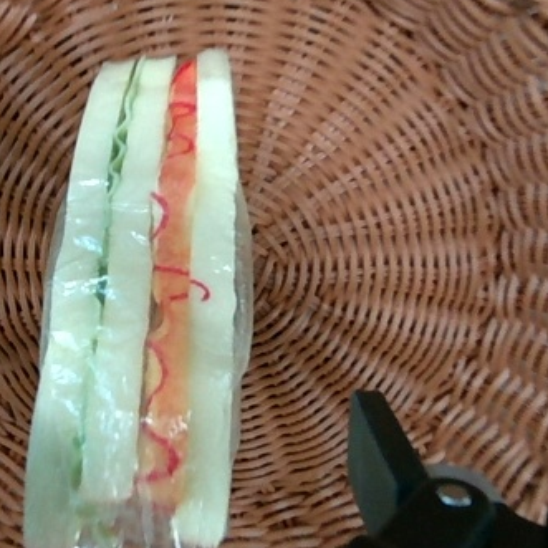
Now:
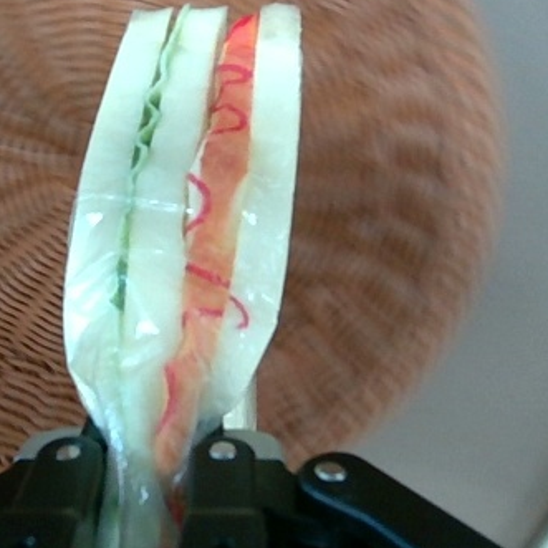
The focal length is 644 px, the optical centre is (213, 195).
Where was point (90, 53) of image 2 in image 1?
hidden
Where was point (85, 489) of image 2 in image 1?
on the gripper
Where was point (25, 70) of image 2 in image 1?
hidden
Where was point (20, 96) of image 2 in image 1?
hidden
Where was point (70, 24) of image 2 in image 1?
hidden
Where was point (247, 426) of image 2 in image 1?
moved
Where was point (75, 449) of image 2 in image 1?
on the gripper
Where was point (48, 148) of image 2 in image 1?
hidden
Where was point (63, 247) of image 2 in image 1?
hidden
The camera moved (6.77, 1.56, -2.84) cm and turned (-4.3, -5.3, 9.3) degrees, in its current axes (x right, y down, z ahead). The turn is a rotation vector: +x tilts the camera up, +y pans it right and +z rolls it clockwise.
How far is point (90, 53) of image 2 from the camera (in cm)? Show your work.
Match in image 1: hidden, so can't triangulate
Estimated depth ≈ 27.0 cm
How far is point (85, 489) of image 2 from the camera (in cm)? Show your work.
Match in image 1: it moves with the camera, so can't triangulate
Estimated depth ≈ 10.7 cm
